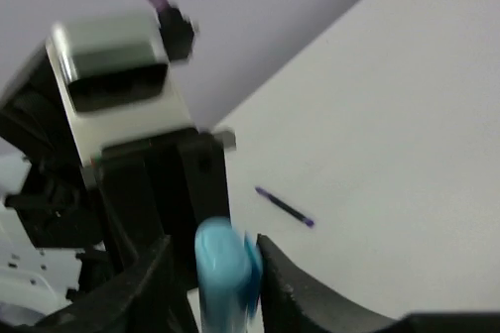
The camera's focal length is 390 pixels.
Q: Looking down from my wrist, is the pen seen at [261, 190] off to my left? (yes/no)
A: no
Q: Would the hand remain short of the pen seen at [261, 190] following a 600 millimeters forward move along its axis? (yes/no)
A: no
